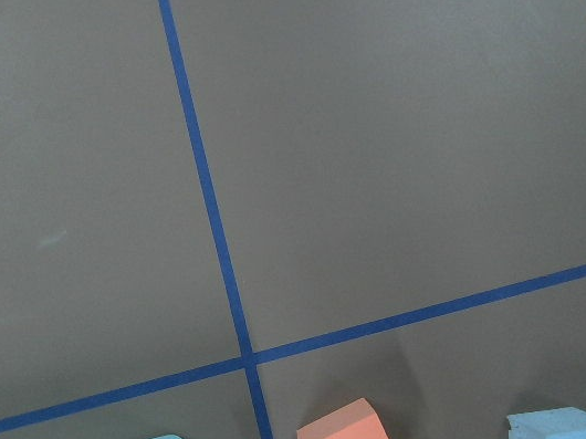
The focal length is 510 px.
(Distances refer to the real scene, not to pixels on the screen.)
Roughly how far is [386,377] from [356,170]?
18.2cm

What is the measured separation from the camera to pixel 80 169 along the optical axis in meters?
0.457

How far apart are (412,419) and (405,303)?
96 millimetres

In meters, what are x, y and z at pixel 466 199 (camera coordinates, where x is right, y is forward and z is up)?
(0.155, 0.466, 0.018)

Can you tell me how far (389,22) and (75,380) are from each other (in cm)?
42.9

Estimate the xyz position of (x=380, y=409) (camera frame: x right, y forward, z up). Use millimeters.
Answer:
(74, 436, -160)

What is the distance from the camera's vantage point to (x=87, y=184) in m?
0.455

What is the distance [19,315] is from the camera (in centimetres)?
43.6

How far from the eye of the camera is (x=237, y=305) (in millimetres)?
445

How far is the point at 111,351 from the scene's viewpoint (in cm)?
43.5

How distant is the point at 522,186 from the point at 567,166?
0.047m

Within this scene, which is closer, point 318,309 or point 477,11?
point 318,309

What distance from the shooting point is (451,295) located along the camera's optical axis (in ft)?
1.485

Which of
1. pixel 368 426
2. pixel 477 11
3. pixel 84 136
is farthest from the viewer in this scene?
pixel 477 11

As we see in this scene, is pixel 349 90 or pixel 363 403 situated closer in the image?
pixel 363 403

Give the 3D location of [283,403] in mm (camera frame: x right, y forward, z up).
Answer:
(-8, 434, -154)

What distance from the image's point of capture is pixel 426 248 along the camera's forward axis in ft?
1.503

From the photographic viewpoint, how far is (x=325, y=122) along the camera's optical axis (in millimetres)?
472

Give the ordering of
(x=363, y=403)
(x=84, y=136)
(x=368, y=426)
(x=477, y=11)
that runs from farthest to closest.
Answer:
(x=477, y=11) > (x=84, y=136) > (x=363, y=403) > (x=368, y=426)

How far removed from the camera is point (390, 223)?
460 mm

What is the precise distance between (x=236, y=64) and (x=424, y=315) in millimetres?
284

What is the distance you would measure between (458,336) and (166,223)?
272 millimetres
